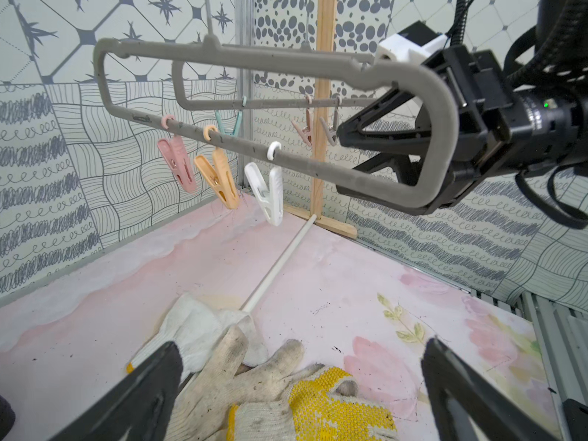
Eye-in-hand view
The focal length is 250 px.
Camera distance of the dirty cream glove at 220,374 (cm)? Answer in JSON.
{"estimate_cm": 28.9}

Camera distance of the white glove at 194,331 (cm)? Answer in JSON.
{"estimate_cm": 32.5}

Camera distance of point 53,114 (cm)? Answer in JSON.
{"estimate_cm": 36.8}

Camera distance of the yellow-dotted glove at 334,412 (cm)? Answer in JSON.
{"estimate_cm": 27.5}

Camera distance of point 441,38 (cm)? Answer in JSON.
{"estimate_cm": 19.4}

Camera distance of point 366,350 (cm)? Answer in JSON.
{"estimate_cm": 36.5}

